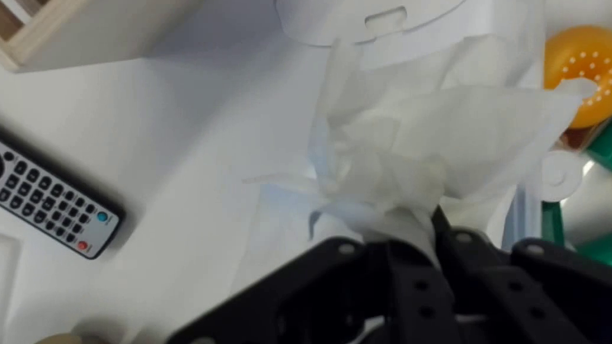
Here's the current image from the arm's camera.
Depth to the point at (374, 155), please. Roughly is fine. The camera is 14 centimetres from the point at (374, 155).
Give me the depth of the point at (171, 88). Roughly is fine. I'd estimate 33 centimetres.
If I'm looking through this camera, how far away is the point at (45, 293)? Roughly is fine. It's about 38 centimetres away.
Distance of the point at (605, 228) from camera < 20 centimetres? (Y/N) N
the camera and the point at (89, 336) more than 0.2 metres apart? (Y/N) Y
